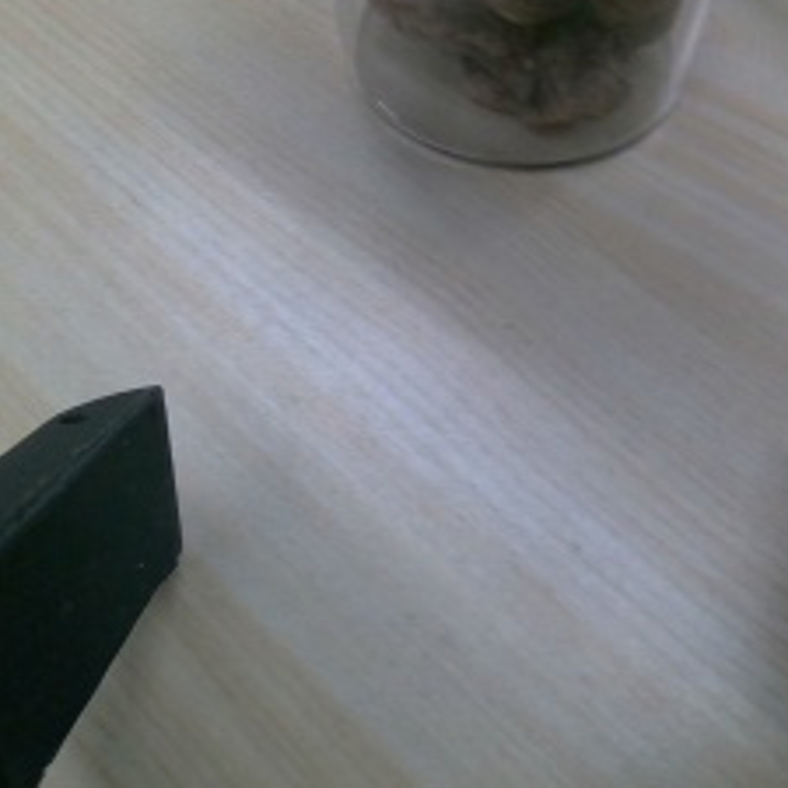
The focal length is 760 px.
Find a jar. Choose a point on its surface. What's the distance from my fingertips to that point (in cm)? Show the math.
Where the fingertips would meet: pixel (517, 411), depth ≈ 11.2 cm
Jar: pixel (516, 43), depth ≈ 11.3 cm
Forward = object depth − fingertip depth = 11.3 − 11.2 = 0.1 cm
Right of the fingertips ≈ 0.0 cm
Down from the fingertips ≈ -5.4 cm
Total distance = √(forward² + right² + down²) = √(0.1² + 0.0² + (-5.4)²) = 5.4 cm
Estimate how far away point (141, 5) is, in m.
0.148
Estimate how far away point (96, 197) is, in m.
0.126
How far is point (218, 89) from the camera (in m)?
0.138
